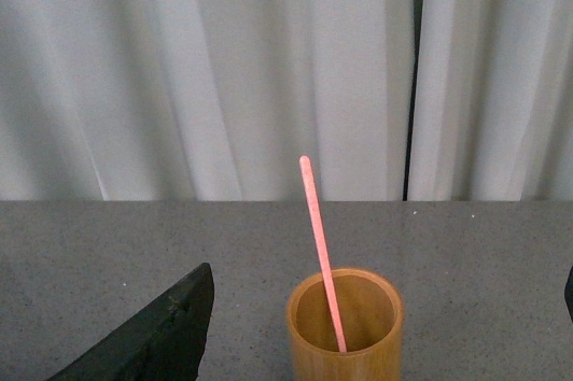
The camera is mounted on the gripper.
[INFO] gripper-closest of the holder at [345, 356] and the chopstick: The holder.
